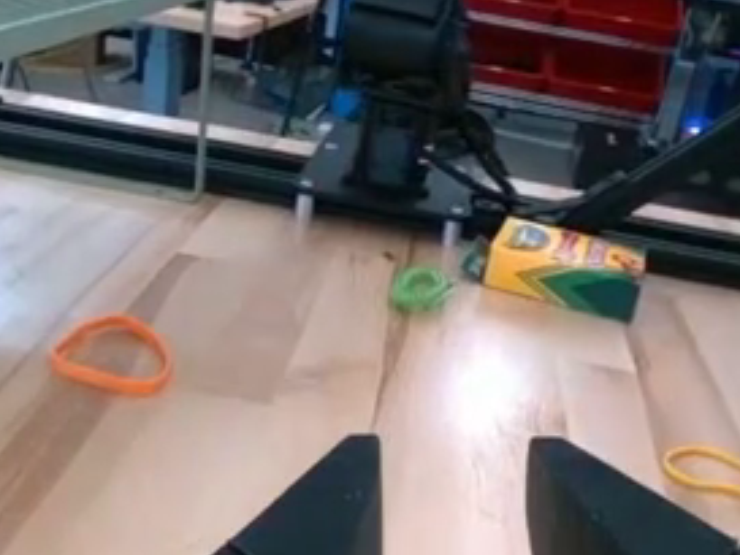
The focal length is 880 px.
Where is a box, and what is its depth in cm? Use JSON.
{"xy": [543, 263], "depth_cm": 55.1}
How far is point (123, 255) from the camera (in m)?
0.522
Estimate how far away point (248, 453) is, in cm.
36.4
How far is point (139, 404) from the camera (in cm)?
38.5
